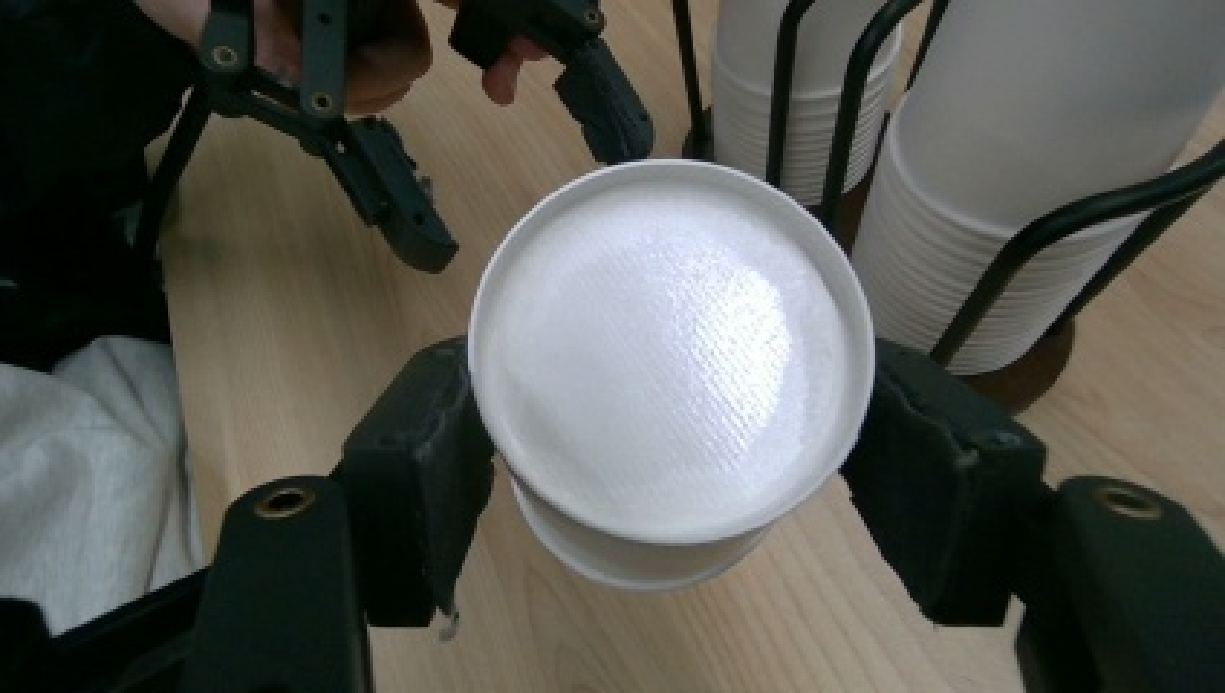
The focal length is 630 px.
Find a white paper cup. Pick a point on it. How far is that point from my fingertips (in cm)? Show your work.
Where the fingertips would meet: at (660, 382), depth: about 11.2 cm
White paper cup: at (671, 353), depth: about 8.8 cm
Forward = object depth - fingertip depth = 8.8 - 11.2 = -2.4 cm
Right of the fingertips: about 0.0 cm
Down from the fingertips: about -0.5 cm
Total distance = sqrt(forward^2 + right^2 + down^2) = sqrt((-2.4)^2 + 0.0^2 + (-0.5)^2) = 2.5 cm
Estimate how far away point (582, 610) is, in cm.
23.7
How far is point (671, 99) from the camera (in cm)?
35.9
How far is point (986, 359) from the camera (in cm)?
23.2
